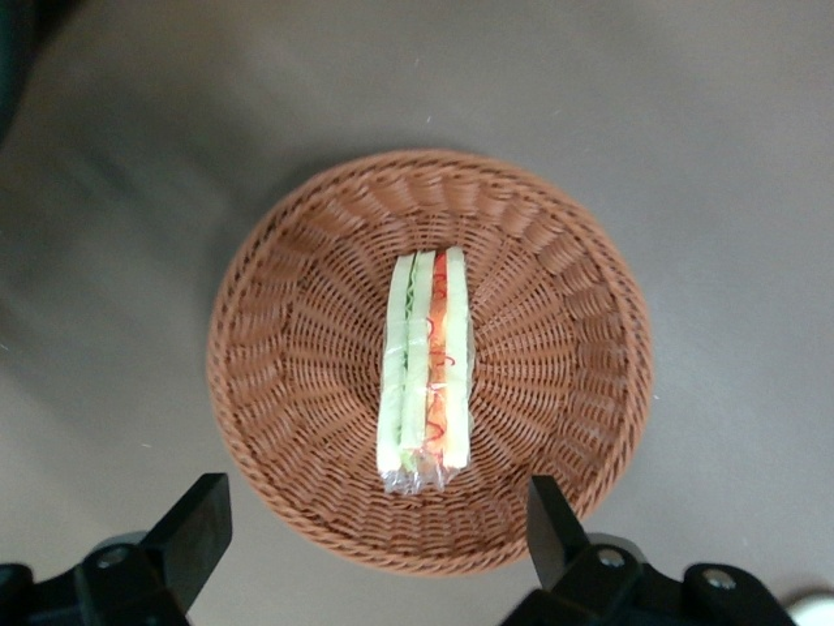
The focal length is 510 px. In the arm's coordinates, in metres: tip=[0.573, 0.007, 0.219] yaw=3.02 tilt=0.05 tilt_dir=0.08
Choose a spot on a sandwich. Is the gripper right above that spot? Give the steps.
Sandwich: at (424, 378)
Where the gripper would land: (409, 374)
Gap right in the picture ≈ 0.008 m
Gap up in the picture ≈ -0.002 m
Picture right, in the arm's axes = (cos(yaw), sin(yaw)) = (cos(3.02), sin(3.02)) = (-0.993, 0.121)
Picture up, in the arm's axes = (-sin(yaw), cos(yaw)) = (-0.121, -0.993)
Move = gap right × picture right + gap up × picture up = 0.008 × (-0.993, 0.121) + (-0.002) × (-0.121, -0.993) = (-0.008, 0.003) m
Goal = tip + move = (0.573, 0.007) + (-0.008, 0.003) = (0.565, 0.010) m
Distance to move = √((-0.008)² + 0.003²) = 0.009 m
Lined up (within 0.02 m)? 0.009 < 0.02, so yes
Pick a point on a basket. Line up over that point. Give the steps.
Basket: at (274, 391)
Where the gripper would land: (409, 374)
Gap right in the picture ≈ -0.106 m
Gap up in the picture ≈ -0.037 m
Picture right, in the arm's axes = (cos(yaw), sin(yaw)) = (cos(3.02), sin(3.02)) = (-0.993, 0.121)
Picture up, in the arm's axes = (-sin(yaw), cos(yaw)) = (-0.121, -0.993)
Move = gap right × picture right + gap up × picture up = -0.106 × (-0.993, 0.121) + (-0.037) × (-0.121, -0.993) = (0.110, 0.024) m
Goal = tip + move = (0.573, 0.007) + (0.110, 0.024) = (0.683, 0.031) m
Distance to move = √(0.110² + 0.024²) = 0.113 m
Lined up already (within 0.02 m)? 0.113 ≥ 0.02, so no
